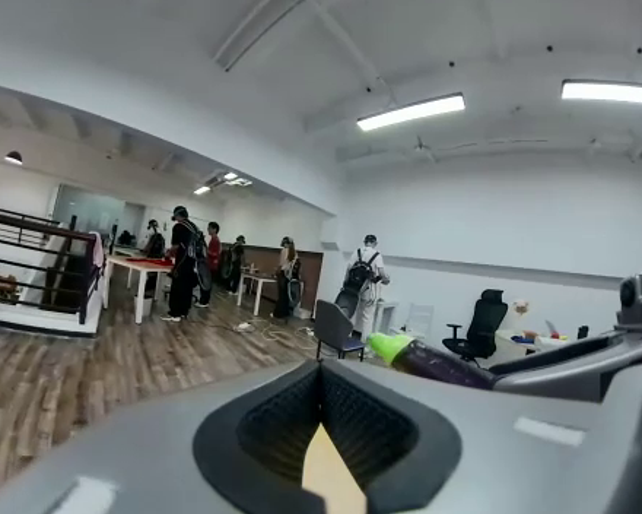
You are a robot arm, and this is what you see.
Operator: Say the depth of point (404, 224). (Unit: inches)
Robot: 141.3 in
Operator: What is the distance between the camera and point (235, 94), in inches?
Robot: 98.9 in
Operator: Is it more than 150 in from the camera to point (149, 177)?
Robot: yes
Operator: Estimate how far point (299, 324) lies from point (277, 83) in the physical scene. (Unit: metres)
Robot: 4.141 m
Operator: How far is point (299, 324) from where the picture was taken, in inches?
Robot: 164.6 in
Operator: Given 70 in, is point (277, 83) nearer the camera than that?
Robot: no
